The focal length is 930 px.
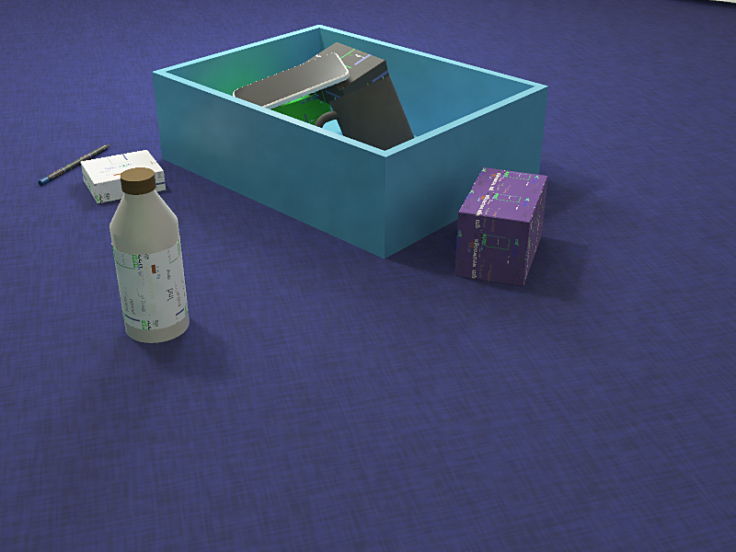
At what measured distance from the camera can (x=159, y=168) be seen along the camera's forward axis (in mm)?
1155

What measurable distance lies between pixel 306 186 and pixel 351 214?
72 mm

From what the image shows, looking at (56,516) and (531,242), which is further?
(531,242)

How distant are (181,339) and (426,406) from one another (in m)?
0.247

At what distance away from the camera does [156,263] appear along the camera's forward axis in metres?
0.838

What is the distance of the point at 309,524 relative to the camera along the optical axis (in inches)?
26.71

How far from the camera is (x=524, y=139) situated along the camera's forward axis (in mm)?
1149

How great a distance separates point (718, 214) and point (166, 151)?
70.2 centimetres

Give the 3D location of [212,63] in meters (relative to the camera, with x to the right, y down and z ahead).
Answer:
(-0.207, -0.284, 1.243)

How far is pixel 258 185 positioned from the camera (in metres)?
1.125

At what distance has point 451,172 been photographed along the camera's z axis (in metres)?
1.055

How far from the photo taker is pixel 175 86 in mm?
1166

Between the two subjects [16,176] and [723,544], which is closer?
[723,544]

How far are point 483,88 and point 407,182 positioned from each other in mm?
269

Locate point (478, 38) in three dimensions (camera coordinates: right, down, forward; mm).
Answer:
(207, -443, 1738)

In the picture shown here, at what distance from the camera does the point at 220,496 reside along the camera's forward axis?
703 millimetres

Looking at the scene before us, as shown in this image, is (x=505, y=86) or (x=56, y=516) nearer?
(x=56, y=516)
